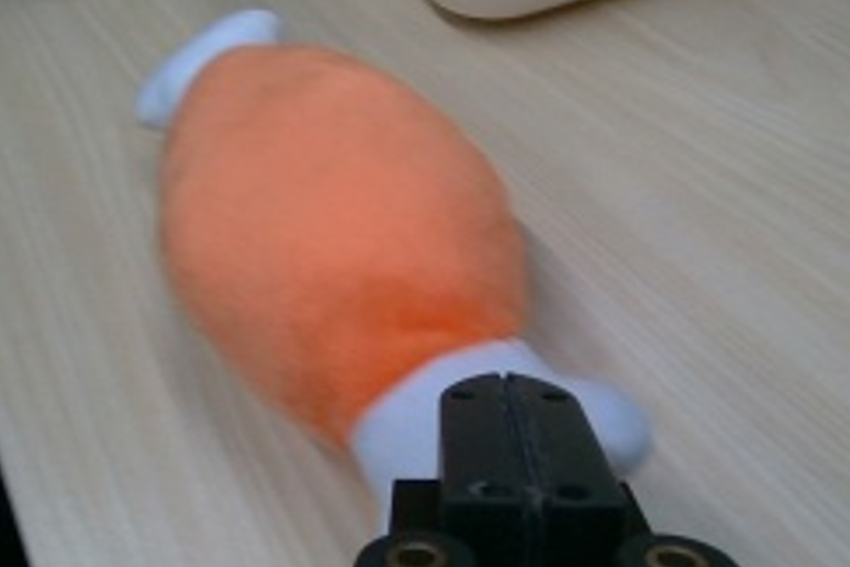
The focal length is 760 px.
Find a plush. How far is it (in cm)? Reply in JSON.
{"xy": [341, 236], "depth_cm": 13.8}
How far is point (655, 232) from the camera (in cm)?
19.7
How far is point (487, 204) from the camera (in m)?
0.150
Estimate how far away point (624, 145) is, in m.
0.218
